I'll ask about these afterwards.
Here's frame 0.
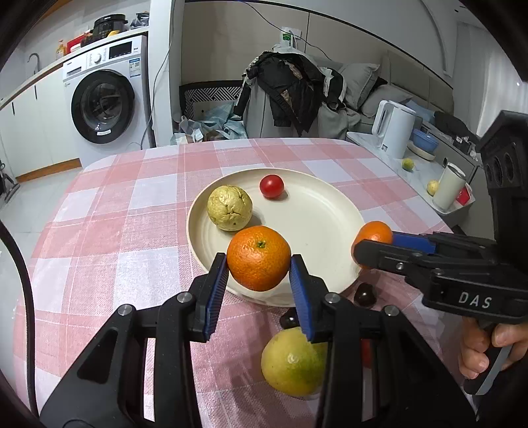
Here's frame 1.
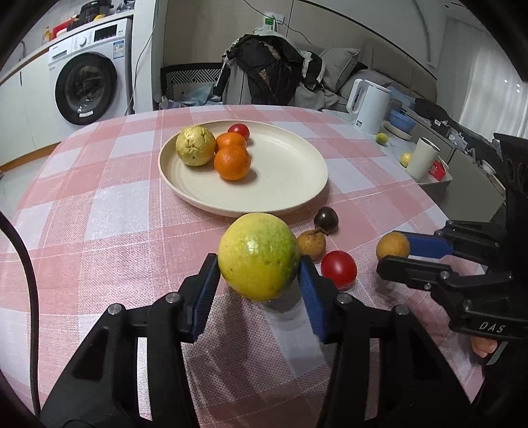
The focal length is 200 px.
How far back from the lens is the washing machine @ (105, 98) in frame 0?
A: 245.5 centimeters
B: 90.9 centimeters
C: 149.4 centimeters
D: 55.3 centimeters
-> B
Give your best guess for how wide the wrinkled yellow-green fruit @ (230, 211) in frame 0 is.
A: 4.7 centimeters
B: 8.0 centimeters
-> A
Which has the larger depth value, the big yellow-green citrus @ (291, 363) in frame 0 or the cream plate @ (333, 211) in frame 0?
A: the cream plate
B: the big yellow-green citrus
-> A
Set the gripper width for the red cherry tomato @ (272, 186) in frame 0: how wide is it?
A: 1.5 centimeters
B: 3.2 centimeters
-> B
